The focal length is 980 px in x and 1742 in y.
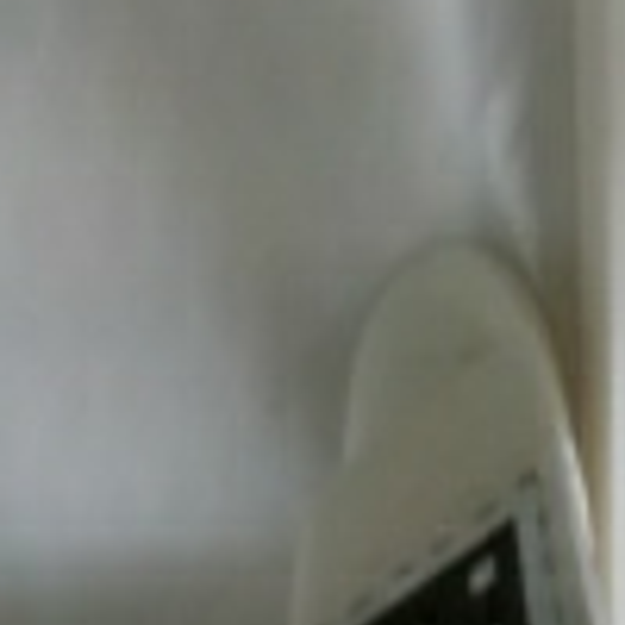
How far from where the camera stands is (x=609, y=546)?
124 mm

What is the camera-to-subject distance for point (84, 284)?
0.152 meters

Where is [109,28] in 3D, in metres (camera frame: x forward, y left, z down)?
(0.144, 0.028, -0.022)

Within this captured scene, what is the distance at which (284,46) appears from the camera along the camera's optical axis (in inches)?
5.59

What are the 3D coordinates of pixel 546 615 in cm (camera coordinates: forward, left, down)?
(8.6, -2.1, 1.5)

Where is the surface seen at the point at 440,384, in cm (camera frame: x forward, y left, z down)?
(12.2, -1.6, 0.5)

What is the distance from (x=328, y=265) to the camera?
0.148 metres

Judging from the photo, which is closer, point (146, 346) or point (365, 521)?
point (365, 521)

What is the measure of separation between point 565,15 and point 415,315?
0.032 metres

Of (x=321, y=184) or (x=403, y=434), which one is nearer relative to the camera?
(x=403, y=434)

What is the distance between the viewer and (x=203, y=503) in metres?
0.157

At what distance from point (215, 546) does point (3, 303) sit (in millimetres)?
37

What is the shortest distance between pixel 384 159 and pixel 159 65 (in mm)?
32

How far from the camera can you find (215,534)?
0.517 ft

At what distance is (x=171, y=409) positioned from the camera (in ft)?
0.506

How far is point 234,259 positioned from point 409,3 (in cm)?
3.4

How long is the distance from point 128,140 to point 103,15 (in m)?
0.010

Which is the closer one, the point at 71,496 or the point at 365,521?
the point at 365,521

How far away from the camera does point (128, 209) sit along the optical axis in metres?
0.149

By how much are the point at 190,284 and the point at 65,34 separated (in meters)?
0.026

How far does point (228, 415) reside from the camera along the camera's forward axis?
15.4 cm
